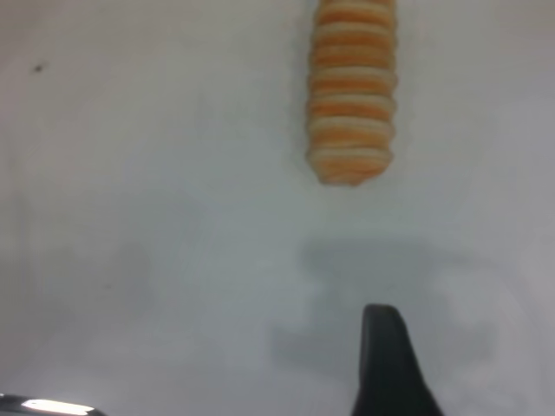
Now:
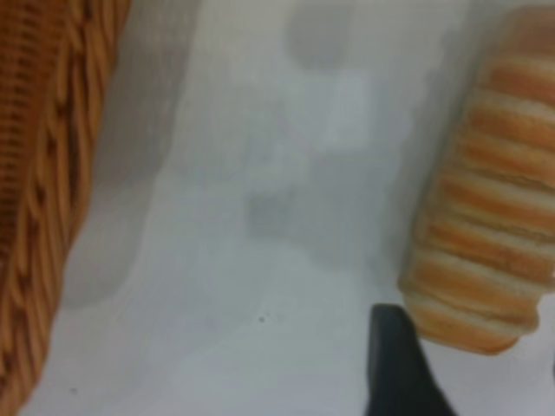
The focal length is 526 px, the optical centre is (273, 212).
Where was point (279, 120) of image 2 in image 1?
[216, 82]
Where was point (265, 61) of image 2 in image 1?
[202, 52]
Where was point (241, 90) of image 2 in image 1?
[190, 70]
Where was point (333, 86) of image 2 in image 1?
[243, 58]
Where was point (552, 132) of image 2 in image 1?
[355, 35]
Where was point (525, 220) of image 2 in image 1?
[356, 85]
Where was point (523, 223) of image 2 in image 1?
[355, 87]
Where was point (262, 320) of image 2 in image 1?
[229, 211]
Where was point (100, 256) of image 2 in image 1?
[118, 187]
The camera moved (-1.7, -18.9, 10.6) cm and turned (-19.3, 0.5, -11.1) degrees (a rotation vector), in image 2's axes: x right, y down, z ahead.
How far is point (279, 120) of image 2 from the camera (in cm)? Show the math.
In image 1: (216, 82)
Lens distortion: small
Corrected for the turn = (216, 82) rotated by (19.3, -0.5, 11.1) degrees = (251, -142)
Disparity in y = -142 - 120 = -262 px
Pixels from centre = -142 - 212 = -354 px
Depth = (focal length * move down - pixels from centre * move ahead) / disparity = (526 * (-18.9) - (-354) * 10.6) / (-262) = (-9941.4 - (-3752.4)) / (-262) = -6189 / (-262) = 23.6 cm
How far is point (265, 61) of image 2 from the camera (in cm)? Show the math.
In image 1: (202, 52)
Lens distortion: small
Corrected for the turn = (202, 52) rotated by (19.3, -0.5, 11.1) degrees = (241, -187)
Disparity in y = -187 - 61 = -248 px
Pixels from centre = -187 - 212 = -399 px
Depth = (focal length * move down - pixels from centre * move ahead) / disparity = (526 * (-18.9) - (-399) * 10.6) / (-248) = (-9941.4 - (-4229.4)) / (-248) = -5712 / (-248) = 23.0 cm
